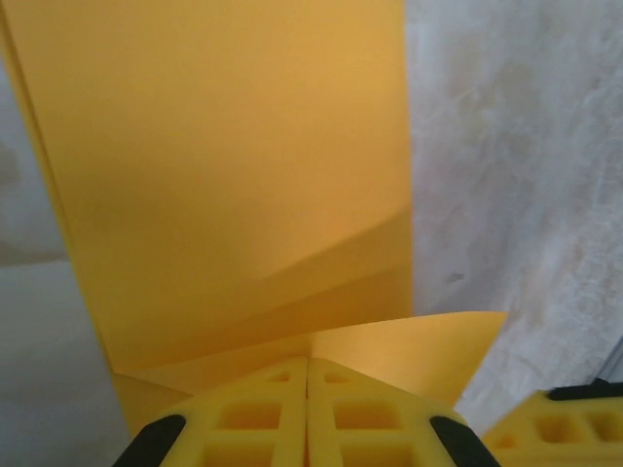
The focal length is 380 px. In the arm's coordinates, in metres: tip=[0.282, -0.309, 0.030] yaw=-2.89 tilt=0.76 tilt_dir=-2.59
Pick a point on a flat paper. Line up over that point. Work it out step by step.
Flat paper: at (234, 146)
Spot straight below the gripper: (272, 352)
Offset right in the image ≈ -0.010 m
Offset up in the image ≈ 0.054 m
Image right, in the arm's axes = (cos(yaw), sin(yaw)) = (cos(-2.89), sin(-2.89)) = (-0.969, -0.249)
Image up, in the arm's axes = (-sin(yaw), cos(yaw)) = (0.249, -0.969)
Move = offset right * image right + offset up * image up = -0.010 * (-0.969, -0.249) + 0.054 * (0.249, -0.969) = (0.023, -0.050) m
Goal = tip + move = (0.282, -0.309) + (0.023, -0.050) = (0.305, -0.359) m
Length of the move = sqrt(0.023^2 + (-0.050)^2) = 0.055 m
Lined up to begin with (within 0.02 m)? 0.055 >= 0.02, so no
